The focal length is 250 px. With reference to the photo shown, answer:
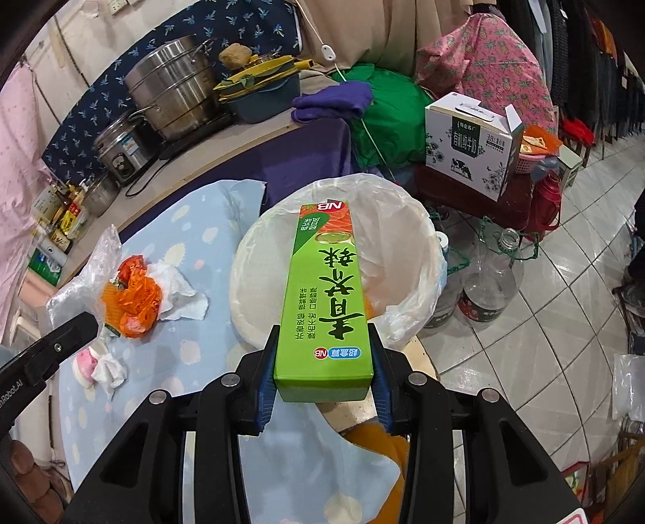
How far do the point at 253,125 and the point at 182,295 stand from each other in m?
0.497

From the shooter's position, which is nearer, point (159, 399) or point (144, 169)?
point (159, 399)

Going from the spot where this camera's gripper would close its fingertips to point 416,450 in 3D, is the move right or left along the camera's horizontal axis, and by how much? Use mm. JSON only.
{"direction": "right", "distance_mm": 23}

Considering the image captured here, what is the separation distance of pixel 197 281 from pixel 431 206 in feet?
2.708

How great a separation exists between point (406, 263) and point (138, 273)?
448 millimetres

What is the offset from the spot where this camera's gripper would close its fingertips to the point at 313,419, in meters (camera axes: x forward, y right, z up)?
(0.123, -0.013, -0.135)

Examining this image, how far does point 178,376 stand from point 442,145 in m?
0.816

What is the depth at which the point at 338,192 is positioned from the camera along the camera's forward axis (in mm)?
342

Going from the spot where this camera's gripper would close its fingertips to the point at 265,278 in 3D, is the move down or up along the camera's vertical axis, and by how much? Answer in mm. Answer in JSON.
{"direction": "up", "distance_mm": 26}

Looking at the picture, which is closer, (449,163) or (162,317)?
(162,317)

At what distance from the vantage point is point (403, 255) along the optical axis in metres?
0.334

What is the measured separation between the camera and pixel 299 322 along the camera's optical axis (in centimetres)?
10.7

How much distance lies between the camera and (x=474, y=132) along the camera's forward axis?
489 millimetres

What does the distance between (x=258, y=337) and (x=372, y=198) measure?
22.7cm

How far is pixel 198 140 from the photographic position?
0.629 meters

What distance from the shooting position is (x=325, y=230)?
0.162 m

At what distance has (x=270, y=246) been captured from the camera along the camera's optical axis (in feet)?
1.143

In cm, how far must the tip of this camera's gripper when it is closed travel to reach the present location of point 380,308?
35.3

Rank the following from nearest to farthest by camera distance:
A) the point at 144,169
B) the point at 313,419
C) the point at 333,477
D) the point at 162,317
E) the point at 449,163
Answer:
the point at 333,477 → the point at 313,419 → the point at 162,317 → the point at 449,163 → the point at 144,169

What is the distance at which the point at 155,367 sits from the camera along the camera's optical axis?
0.921 ft

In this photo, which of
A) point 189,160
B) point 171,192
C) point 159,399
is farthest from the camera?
point 189,160

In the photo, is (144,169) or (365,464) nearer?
(365,464)

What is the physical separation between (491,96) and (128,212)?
1.324m

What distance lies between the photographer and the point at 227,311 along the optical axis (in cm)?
30.8

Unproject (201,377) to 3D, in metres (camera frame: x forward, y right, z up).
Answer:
(0.260, -0.150, -0.131)

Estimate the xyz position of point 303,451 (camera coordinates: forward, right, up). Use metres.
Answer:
(0.199, -0.020, -0.178)

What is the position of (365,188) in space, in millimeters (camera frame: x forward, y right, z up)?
(318, 56, 110)
